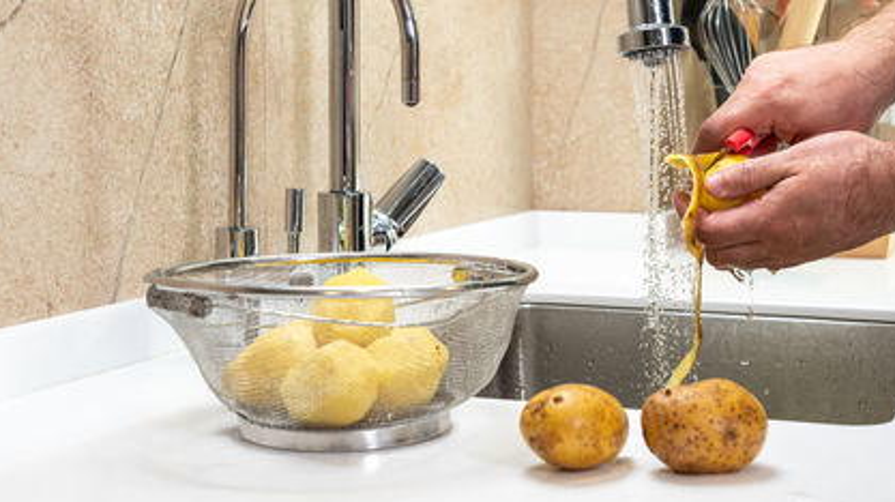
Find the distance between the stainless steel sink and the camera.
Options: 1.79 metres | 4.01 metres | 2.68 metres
1.79 metres
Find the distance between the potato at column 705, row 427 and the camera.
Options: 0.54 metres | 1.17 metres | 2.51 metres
1.17 metres
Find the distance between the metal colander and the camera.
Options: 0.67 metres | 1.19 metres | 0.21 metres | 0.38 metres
1.19 metres
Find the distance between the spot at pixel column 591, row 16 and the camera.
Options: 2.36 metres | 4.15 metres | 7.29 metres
2.36 metres
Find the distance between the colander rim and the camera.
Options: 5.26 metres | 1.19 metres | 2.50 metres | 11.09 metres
1.19 metres
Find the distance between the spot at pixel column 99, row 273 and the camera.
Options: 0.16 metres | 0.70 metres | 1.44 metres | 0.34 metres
1.44 metres
